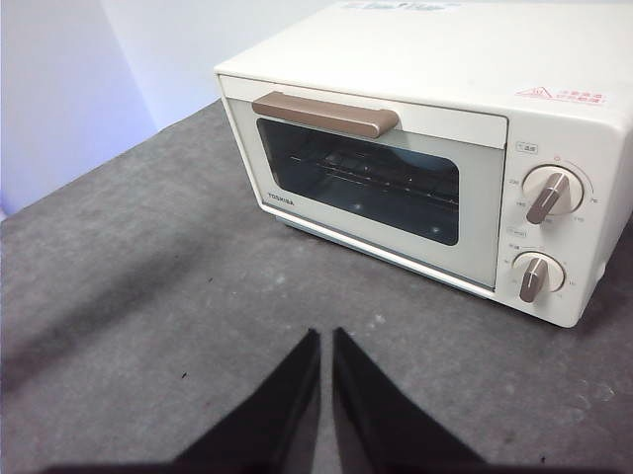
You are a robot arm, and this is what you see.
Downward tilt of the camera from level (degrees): 39°
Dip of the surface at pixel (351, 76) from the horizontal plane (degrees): 2°
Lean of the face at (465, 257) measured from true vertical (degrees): 3°
